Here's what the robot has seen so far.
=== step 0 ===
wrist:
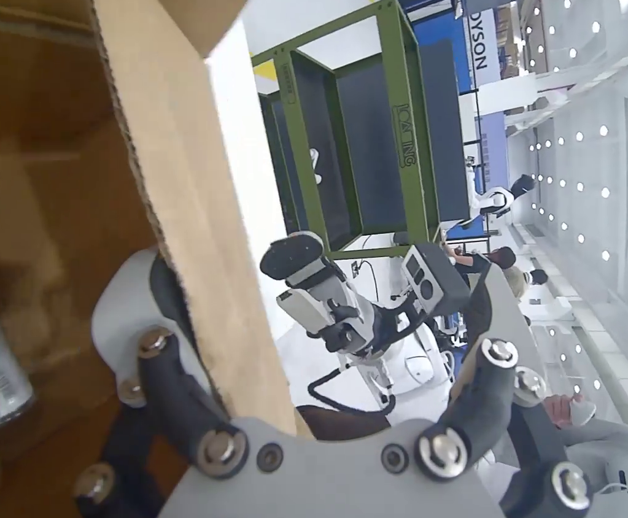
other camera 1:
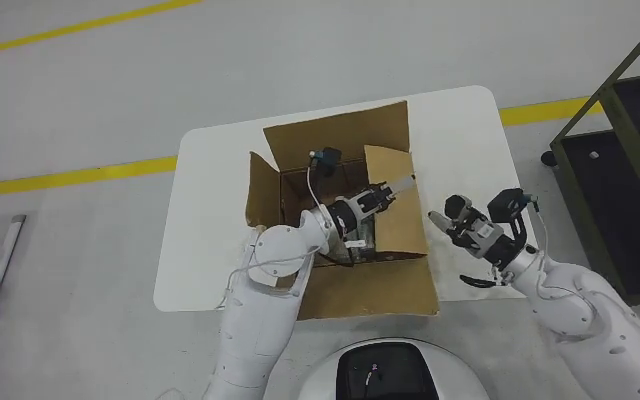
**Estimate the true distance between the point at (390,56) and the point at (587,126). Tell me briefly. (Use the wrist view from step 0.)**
Around 23.1 ft.

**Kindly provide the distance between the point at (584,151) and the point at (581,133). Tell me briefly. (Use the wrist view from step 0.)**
Roughly 1.3 ft in a straight line.

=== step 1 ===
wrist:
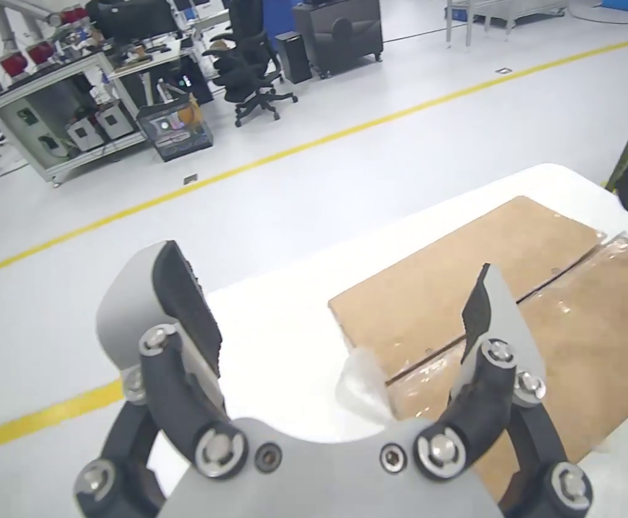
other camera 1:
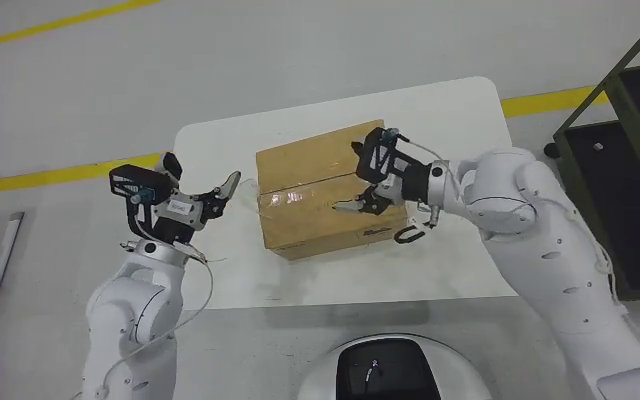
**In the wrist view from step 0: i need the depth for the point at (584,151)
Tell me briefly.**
Somewhere near 17.2 ft.

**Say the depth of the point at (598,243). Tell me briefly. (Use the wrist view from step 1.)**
Roughly 1.0 ft.

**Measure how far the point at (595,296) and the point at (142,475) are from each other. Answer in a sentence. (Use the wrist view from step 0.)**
I'd say 25.5 ft.

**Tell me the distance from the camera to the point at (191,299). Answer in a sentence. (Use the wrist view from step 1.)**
It's about 0.4 ft away.

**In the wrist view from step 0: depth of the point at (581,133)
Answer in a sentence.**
It's roughly 17.2 ft from the lens.

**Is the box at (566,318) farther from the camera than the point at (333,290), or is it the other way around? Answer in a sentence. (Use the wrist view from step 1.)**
It's the point at (333,290).

